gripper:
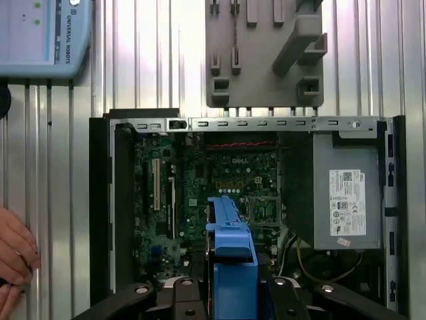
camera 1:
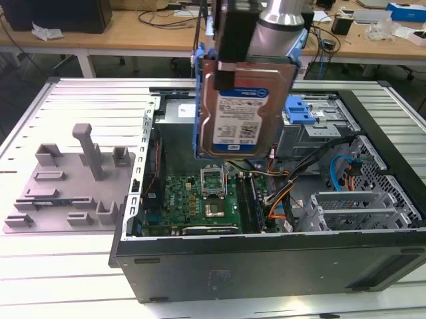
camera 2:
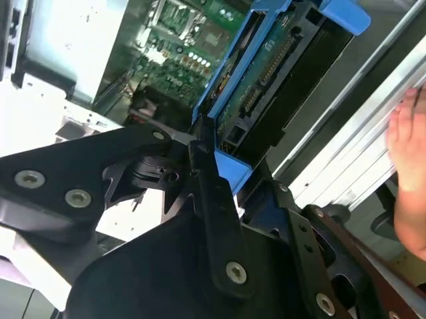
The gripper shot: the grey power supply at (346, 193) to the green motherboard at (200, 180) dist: 227 mm
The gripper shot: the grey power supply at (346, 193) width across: 139 mm
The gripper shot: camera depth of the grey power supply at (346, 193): 311 mm
